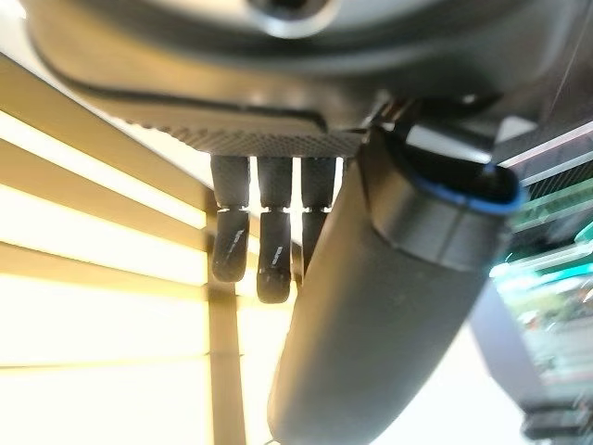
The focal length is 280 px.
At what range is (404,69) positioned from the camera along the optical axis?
0.044 metres

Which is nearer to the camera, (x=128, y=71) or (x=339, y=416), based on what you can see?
(x=128, y=71)

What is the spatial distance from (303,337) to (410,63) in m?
0.058

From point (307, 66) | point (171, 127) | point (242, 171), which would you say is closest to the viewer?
point (307, 66)

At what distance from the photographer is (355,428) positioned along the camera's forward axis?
0.071 m

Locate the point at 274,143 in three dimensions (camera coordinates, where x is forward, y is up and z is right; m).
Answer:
(0.092, 0.030, -0.011)

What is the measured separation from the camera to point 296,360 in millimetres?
69

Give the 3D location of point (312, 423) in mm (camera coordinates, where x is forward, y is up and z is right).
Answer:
(73, -49, 1)

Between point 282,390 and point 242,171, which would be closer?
point 282,390

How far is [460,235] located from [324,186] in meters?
0.090

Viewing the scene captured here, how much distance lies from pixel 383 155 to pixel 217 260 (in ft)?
0.334

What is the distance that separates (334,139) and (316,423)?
0.077 meters

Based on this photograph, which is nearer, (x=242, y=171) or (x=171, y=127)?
(x=171, y=127)

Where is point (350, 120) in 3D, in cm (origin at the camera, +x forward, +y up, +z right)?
(5.6, 2.2, 0.8)

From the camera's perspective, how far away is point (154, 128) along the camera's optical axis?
2.60 inches

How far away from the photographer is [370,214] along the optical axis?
5.0cm

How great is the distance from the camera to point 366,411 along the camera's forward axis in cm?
6.9

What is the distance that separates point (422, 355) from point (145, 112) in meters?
0.075

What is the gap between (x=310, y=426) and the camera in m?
0.074

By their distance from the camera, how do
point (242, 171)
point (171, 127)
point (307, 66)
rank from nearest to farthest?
point (307, 66) → point (171, 127) → point (242, 171)

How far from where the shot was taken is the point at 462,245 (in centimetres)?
4.6

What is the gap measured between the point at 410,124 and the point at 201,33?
0.035 metres

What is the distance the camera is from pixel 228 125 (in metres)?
0.063
